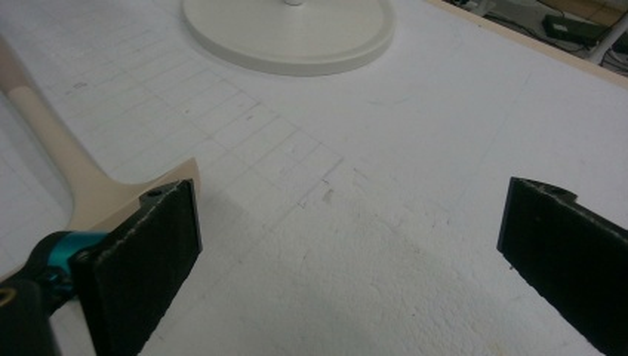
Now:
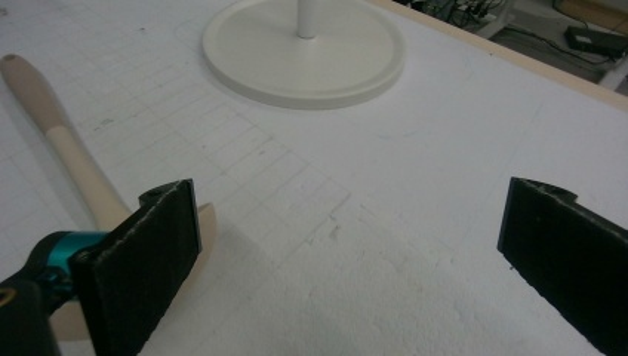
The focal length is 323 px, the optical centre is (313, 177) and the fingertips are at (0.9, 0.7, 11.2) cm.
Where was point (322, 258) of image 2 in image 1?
[315, 221]
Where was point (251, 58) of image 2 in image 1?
[235, 23]
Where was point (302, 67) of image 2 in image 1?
[290, 33]
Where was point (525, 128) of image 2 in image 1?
[515, 95]
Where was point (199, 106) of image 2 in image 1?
[181, 71]
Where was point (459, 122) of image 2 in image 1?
[451, 89]
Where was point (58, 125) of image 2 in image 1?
[21, 86]
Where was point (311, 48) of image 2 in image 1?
[299, 14]
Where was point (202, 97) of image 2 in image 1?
[184, 62]
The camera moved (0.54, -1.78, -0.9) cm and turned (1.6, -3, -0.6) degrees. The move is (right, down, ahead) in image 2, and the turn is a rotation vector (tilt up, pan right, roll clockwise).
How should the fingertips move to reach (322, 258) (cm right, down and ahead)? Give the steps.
Same point in image 1: (315, 221)
Lens distortion: small
Without the rotation = (315, 221) rotated by (-1.6, 3, 0.6) degrees = (331, 230)
Disparity in y = 230 − 258 = -28 px
Pixels from centre = 230 − 177 = 53 px
Depth = (focal length × move down − pixels from centre × move ahead) / disparity = (323 × (-1.78) − 53 × (-0.9)) / (-28) = (-574.94 − (-47.7)) / (-28) = -527.24 / (-28) = 18.8 cm
Right of the camera = (x − centre x) × depth / focal length = (322 − 313) × 18.8 / 323 = 0.5 cm
Down from the camera = (y − centre y) × depth / focal length = (258 − 177) × 18.8 / 323 = 4.7 cm
From the fingertips = (right, down, depth) − fingertips = (0.5, 4.7, 18.8) − (0.9, 0.7, 11.2) = (-0.4, 4.0, 7.6) cm
Is that point where the fingertips would close? no
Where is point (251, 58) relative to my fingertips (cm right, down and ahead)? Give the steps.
Same point in image 1: (235, 23)
Lens distortion: small
Without the rotation = (235, 23) rotated by (-1.6, 3, 0.6) degrees = (255, 35)
Disparity in y = 35 − 58 = -23 px
Pixels from centre = 35 − 177 = -142 px
Depth = (focal length × move down − pixels from centre × move ahead) / disparity = (323 × (-1.78) − (-142) × (-0.9)) / (-23) = (-574.94 − 127.8) / (-23) = -702.74 / (-23) = 30.6 cm
Right of the camera = (x − centre x) × depth / focal length = (251 − 313) × 30.6 / 323 = -5.9 cm
Down from the camera = (y − centre y) × depth / focal length = (58 − 177) × 30.6 / 323 = -11.3 cm
From the fingertips = (right, down, depth) − fingertips = (-5.9, -11.3, 30.6) − (0.9, 0.7, 11.2) = (-6.8, -12.0, 19.4) cm
Is that point where the fingertips would close? no
